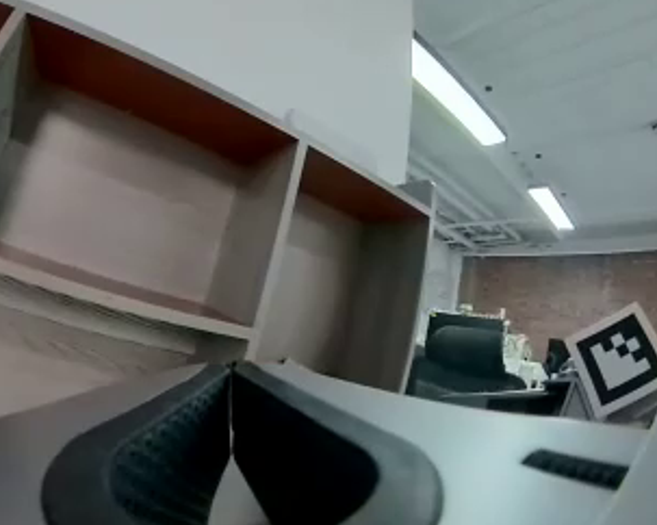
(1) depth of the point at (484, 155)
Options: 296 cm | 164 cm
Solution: 296 cm
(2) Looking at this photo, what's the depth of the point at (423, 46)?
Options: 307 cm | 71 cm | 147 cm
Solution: 147 cm
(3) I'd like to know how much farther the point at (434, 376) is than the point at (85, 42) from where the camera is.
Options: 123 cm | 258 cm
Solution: 123 cm
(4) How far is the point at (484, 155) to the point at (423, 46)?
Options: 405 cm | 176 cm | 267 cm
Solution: 176 cm
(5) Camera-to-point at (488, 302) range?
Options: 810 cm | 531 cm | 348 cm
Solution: 531 cm
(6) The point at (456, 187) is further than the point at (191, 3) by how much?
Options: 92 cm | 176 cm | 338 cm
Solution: 338 cm
